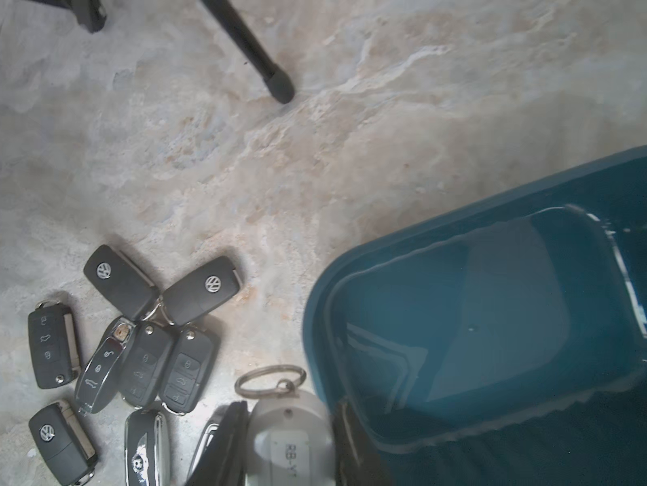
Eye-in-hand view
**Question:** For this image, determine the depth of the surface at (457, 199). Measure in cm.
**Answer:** 23.5 cm

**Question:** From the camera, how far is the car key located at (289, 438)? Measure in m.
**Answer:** 0.075 m

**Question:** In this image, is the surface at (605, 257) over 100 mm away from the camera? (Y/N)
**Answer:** Y

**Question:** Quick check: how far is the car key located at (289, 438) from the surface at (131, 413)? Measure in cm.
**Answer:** 21.9 cm

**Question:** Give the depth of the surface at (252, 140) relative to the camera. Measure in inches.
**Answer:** 9.3 in

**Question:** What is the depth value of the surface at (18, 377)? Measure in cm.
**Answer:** 21.7 cm

